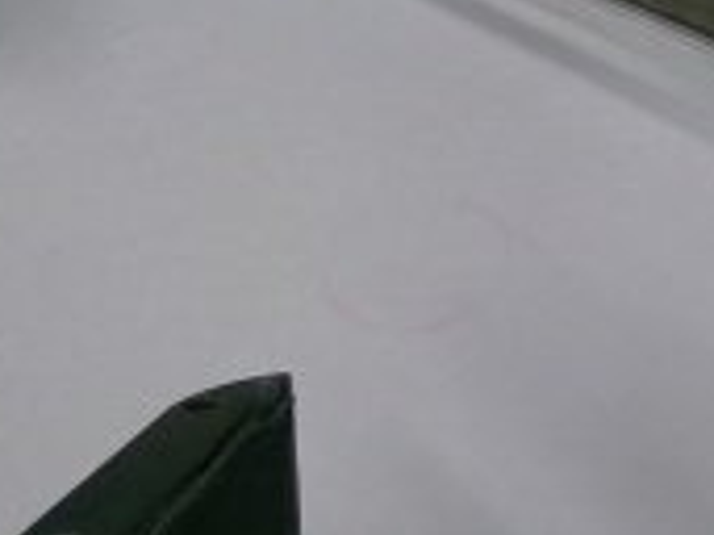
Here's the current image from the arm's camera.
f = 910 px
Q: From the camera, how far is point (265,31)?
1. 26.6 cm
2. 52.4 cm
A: 1.
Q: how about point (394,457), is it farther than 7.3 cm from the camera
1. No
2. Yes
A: 2.
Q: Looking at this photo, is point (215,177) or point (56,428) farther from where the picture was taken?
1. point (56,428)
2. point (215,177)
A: 2.
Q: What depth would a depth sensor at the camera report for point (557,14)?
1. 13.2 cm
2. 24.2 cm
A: 2.
